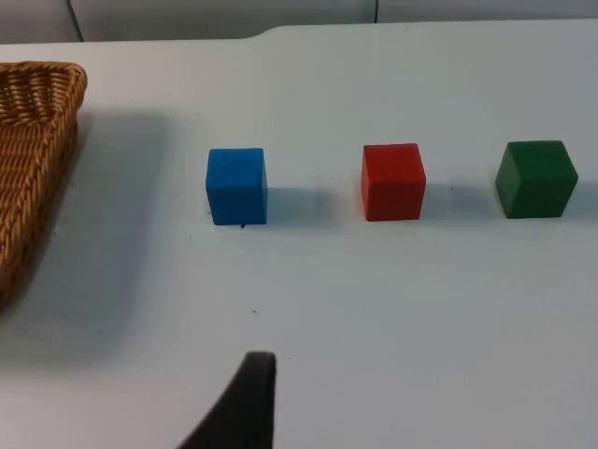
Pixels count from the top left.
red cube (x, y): (392,181)
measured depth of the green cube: 49 centimeters
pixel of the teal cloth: not in this picture
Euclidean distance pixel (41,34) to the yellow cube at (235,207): not in the image
